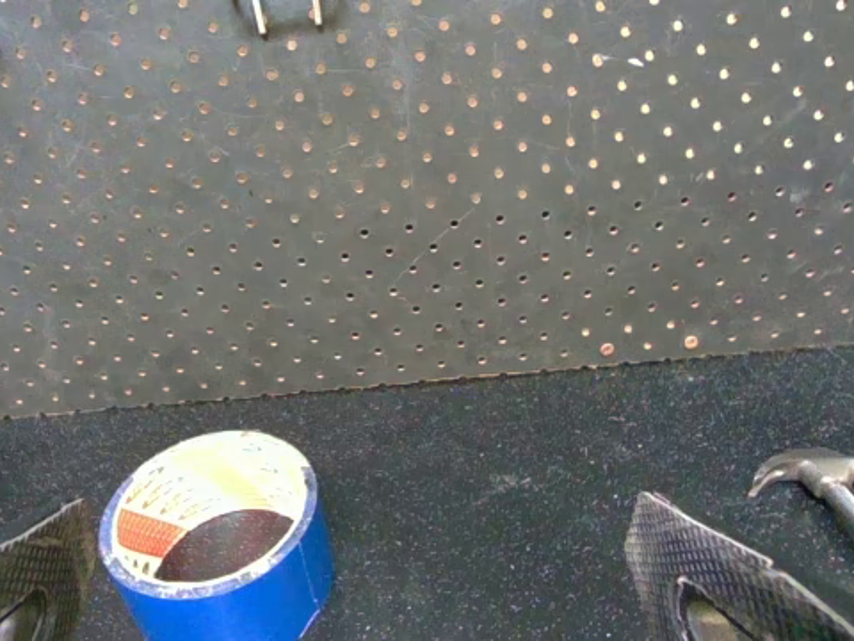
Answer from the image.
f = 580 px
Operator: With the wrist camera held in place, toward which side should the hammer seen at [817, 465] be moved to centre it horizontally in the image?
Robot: Left.
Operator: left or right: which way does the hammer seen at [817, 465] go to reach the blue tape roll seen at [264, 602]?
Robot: Left.
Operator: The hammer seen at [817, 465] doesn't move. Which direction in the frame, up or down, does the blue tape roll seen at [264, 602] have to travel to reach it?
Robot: Up.
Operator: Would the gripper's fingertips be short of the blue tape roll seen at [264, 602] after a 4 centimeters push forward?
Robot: Yes.
